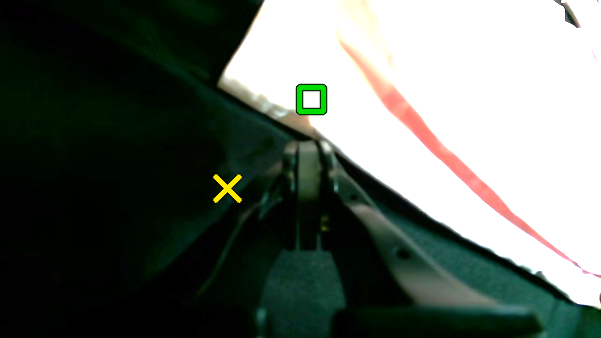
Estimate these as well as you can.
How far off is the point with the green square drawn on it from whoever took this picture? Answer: From the lens, the point with the green square drawn on it is about 16.0 cm away.
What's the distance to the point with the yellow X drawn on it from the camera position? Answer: The point with the yellow X drawn on it lies at roughly 13.6 cm from the camera.
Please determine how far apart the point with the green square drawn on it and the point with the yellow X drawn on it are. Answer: distance from the point with the green square drawn on it to the point with the yellow X drawn on it is roughly 7.5 cm
